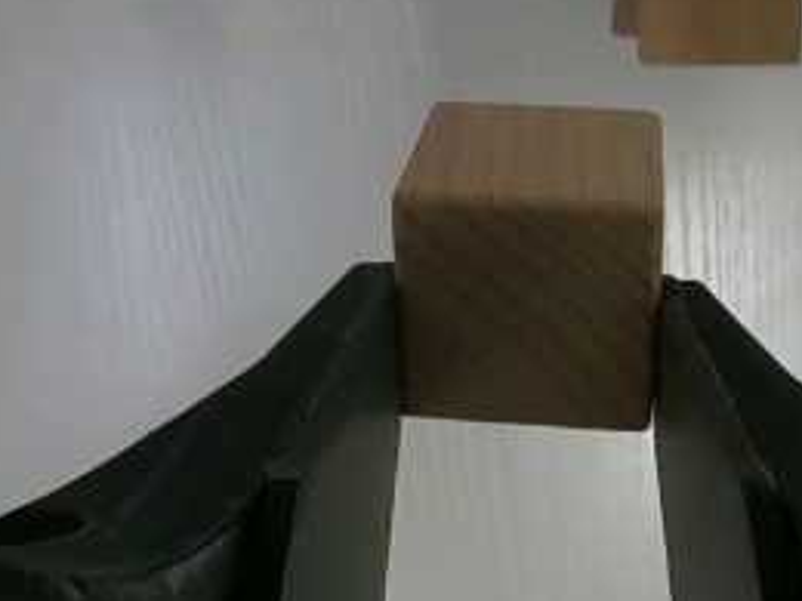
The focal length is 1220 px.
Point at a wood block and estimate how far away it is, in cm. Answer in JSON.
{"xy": [529, 204], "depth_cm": 13.3}
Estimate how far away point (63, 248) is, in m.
0.335
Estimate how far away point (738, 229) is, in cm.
31.7
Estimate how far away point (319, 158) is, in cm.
32.3
